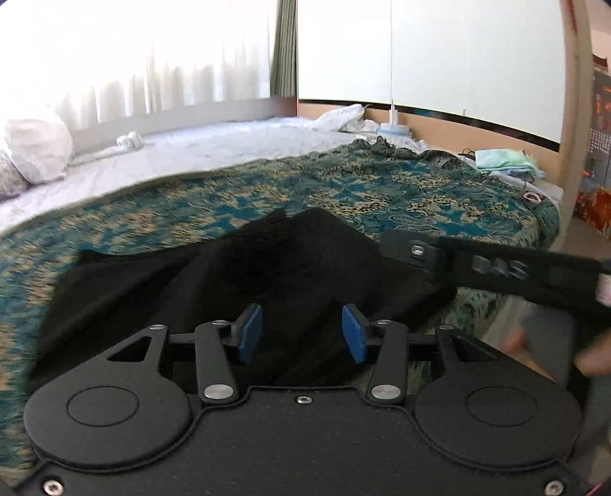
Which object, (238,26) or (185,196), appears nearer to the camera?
(185,196)

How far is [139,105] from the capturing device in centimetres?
135.3

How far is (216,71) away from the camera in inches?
60.54

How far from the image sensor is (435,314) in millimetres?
223

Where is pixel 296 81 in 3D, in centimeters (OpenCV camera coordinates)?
(-5.0, -107.4, 169.7)

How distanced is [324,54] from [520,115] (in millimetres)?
1153

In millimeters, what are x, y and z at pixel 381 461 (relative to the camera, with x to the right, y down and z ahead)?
(14, 40, 39)

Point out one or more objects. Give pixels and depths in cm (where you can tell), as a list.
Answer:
- black pants (237,275)
- teal patterned bedspread (344,191): 52.4 cm
- white sheet (191,149)

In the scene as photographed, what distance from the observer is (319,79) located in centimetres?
150.9

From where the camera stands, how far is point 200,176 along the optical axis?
0.595 m

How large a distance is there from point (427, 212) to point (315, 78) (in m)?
1.457

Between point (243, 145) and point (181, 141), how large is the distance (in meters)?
0.411

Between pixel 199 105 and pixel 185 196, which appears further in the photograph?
pixel 199 105

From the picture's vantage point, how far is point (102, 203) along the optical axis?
0.488 meters

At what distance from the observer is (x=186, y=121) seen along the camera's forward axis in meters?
1.572

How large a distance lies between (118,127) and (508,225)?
6.063 feet

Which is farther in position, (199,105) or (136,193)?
(199,105)

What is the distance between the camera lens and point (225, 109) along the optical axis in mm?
1681
